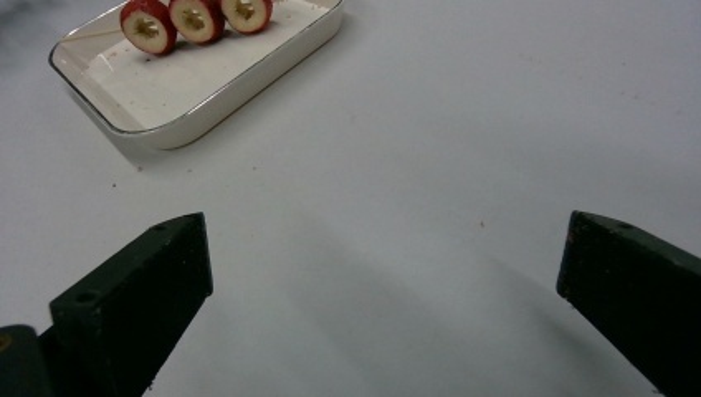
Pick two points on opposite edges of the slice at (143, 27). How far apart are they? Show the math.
Physical span ≈ 3.0 cm
Edges: (121, 27), (174, 27)
Apparent span = 174 - 121 = 53 px
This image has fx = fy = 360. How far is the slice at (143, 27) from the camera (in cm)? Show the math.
Distance from the camera = focal length · physical span / apparent span = 360 · 3.0 / 53 = 20.4 cm
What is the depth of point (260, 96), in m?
0.189
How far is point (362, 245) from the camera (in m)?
0.129
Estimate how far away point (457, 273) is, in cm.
11.7
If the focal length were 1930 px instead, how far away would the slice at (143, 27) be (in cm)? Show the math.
Distance from the camera = focal length · physical span / apparent span = 1930 · 3.0 / 53 = 109.2 cm
